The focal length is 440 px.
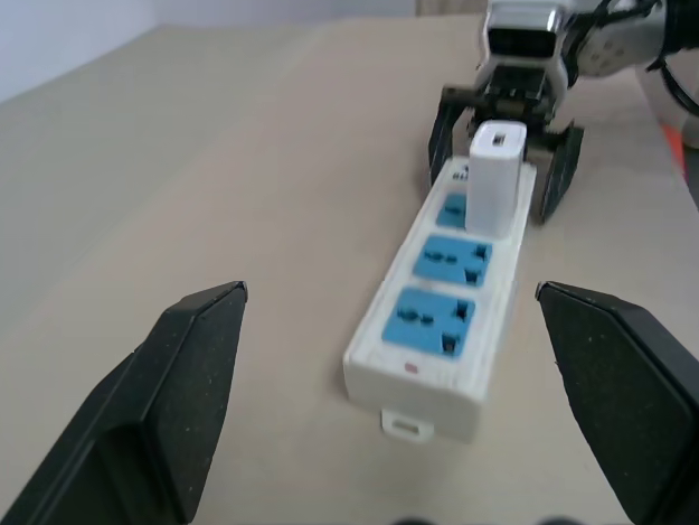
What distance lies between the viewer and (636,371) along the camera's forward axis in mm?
68

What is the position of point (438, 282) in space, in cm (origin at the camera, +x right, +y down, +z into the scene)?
(4.1, 0.9, 20.2)

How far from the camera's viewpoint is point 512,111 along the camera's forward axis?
0.927 feet

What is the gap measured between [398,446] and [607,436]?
0.117 meters

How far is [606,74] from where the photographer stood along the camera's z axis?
32.3 cm

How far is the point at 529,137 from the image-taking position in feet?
0.950

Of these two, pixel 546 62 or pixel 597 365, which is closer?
pixel 597 365

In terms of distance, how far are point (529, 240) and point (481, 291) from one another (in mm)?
89

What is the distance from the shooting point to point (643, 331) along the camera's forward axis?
7.1cm

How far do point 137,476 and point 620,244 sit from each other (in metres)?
0.270

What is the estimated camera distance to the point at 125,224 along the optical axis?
0.326 m

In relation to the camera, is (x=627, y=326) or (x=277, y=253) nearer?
(x=627, y=326)

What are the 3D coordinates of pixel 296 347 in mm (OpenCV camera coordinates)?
(-27, 43, 224)

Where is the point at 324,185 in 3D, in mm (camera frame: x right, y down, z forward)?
(-19, -58, 334)

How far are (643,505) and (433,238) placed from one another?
16.4cm

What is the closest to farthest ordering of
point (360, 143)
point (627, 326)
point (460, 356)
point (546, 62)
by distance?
point (627, 326), point (460, 356), point (546, 62), point (360, 143)

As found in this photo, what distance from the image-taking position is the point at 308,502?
0.551ft

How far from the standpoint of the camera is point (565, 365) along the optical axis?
9.1cm

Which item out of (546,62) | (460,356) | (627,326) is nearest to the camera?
(627,326)

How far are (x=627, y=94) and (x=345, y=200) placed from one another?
285 mm

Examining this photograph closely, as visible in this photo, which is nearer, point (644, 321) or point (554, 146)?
point (644, 321)

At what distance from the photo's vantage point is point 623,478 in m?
0.072

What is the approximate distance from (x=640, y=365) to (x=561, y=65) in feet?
0.864
